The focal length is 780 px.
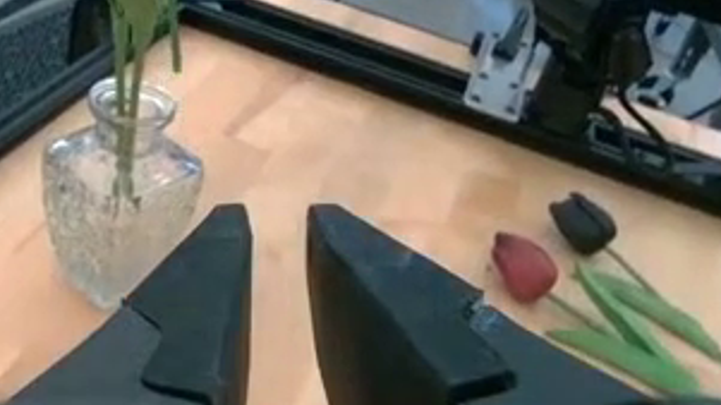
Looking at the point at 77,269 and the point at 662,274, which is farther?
the point at 662,274

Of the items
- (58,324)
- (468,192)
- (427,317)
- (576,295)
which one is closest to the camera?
(427,317)

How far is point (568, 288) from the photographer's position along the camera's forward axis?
58.8 centimetres

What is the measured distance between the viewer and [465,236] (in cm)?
60.5

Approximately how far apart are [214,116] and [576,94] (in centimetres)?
32.1

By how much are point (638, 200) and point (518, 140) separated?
4.27 inches

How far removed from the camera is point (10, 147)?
0.52 metres

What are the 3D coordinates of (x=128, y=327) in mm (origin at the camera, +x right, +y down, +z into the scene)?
(-21, 11, 70)

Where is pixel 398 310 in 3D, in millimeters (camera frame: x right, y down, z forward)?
(3, 10, 76)

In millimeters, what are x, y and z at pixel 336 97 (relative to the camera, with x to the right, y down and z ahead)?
(-24, -98, 723)

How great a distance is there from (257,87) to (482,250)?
246mm

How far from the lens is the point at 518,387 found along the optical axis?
0.07 metres

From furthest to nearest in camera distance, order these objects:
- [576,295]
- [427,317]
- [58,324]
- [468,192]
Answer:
[468,192]
[576,295]
[58,324]
[427,317]

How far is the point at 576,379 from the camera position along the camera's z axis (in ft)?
0.22

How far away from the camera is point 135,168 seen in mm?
389

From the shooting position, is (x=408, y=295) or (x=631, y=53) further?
(x=631, y=53)

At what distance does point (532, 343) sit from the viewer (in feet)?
0.24

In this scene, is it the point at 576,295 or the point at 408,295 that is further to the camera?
the point at 576,295

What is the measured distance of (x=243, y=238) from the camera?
0.304ft

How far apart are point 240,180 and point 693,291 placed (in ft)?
1.12

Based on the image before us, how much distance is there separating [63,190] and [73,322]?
8.0 cm

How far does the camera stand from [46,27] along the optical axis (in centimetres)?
121.9
